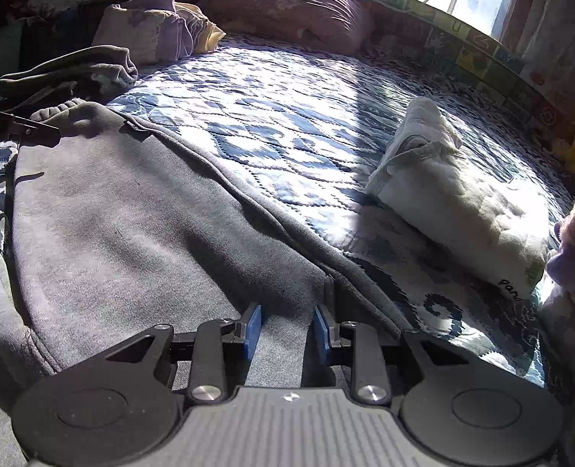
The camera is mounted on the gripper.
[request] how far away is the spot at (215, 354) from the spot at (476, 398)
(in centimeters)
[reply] 6.9 cm.
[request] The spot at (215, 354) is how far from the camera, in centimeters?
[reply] 7.2 cm.
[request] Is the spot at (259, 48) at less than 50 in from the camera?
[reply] Yes.
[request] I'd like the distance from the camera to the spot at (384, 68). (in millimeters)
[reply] 988 mm.
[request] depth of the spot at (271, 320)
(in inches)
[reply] 5.3 in.
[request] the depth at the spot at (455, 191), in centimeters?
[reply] 20.4 cm.
